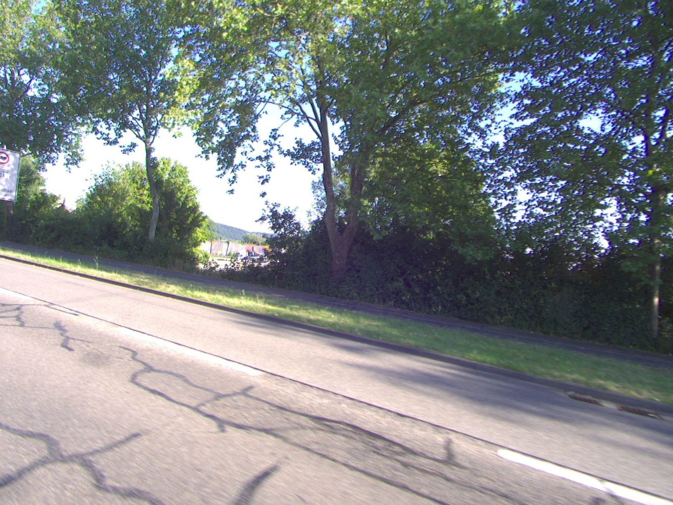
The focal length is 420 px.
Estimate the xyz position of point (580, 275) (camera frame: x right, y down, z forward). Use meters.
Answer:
(8.96, 0.82, 15.58)

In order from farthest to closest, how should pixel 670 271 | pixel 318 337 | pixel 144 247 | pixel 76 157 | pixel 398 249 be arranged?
pixel 76 157
pixel 144 247
pixel 398 249
pixel 670 271
pixel 318 337

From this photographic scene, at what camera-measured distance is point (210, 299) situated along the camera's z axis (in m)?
11.4

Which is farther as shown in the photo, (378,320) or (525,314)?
(525,314)

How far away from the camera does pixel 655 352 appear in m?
13.5

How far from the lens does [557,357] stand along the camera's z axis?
979 cm

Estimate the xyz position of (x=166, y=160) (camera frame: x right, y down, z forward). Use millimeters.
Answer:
(-21156, -10967, 51222)

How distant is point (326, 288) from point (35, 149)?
76.1 ft

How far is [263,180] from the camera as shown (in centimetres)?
1749

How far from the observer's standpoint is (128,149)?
22.4 metres

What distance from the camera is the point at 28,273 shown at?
12.9 metres

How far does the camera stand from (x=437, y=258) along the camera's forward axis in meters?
17.4

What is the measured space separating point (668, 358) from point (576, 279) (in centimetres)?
339

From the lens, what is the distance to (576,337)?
1412cm

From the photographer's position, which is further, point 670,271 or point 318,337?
point 670,271

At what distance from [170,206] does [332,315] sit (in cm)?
1792

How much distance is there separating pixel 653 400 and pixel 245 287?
14.1m

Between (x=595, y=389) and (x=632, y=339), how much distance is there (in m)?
8.88

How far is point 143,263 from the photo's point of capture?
72.2ft

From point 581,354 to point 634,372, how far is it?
5.90 ft

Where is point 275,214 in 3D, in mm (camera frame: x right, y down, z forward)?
(-2949, -1749, 19871)

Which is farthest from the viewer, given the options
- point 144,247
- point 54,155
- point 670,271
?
point 54,155

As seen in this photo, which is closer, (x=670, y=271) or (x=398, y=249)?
(x=670, y=271)
